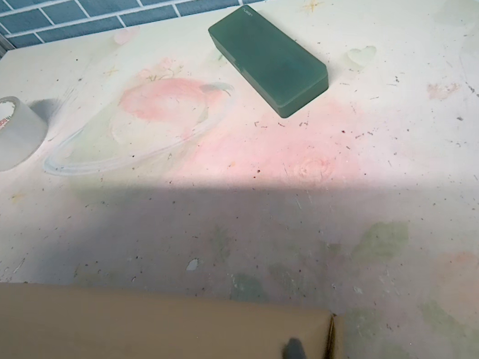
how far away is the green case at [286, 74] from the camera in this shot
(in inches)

Roughly 14 inches.

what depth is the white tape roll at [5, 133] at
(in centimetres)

Approximately 40 centimetres.

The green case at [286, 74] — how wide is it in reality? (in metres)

Looks like 0.07 metres.

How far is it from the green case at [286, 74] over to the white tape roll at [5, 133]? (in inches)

Roughly 15 inches.

